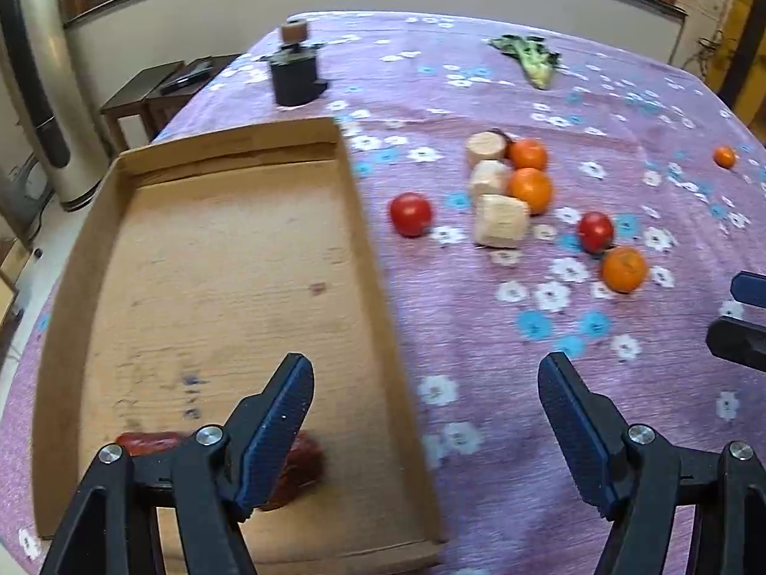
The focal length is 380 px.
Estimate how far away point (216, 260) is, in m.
0.226
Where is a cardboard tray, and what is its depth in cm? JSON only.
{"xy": [223, 254], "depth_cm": 23.1}
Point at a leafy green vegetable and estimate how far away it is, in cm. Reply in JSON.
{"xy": [540, 63], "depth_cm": 45.3}
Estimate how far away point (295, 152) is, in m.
0.295
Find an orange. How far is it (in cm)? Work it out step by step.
Position in the image: (530, 184)
Opposite edges: (513, 173), (549, 203)
Size in the image = sqrt((549 - 513)^2 + (203 - 173)^2) = 47 px
Real size: about 3.5 cm
Distance = focal length * real size / size in the image = 380 * 3.5 / 47 = 28.3 cm
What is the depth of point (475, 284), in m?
0.239
